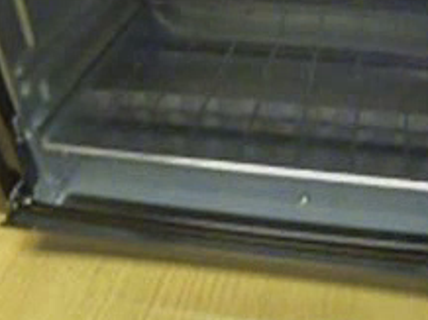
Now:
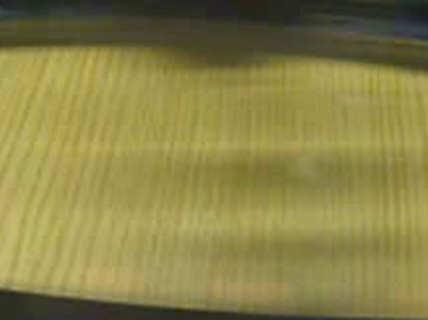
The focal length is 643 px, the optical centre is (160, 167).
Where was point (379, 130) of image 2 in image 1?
out of view
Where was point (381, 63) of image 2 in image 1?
out of view
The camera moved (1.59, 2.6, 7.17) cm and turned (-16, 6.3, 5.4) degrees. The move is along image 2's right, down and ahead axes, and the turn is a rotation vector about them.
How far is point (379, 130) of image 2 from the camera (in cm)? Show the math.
Same point in image 1: out of view, so can't triangulate
Depth ≈ 24.4 cm
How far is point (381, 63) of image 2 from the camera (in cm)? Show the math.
Same point in image 1: out of view, so can't triangulate
Depth ≈ 26.4 cm
